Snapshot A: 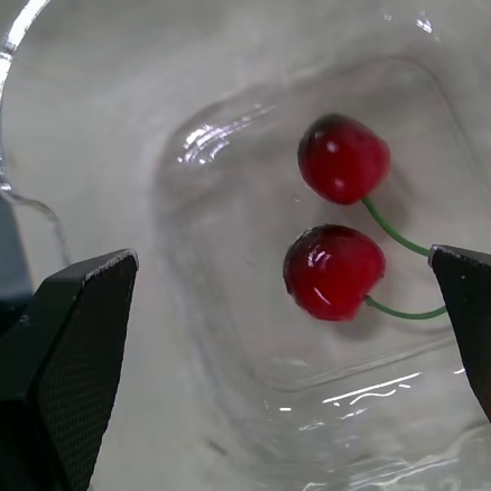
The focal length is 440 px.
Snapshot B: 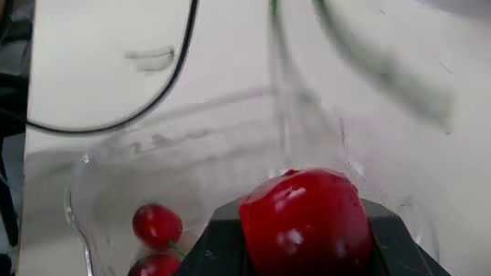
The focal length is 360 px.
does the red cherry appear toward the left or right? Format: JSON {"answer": "left"}
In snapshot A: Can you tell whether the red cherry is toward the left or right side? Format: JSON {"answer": "right"}
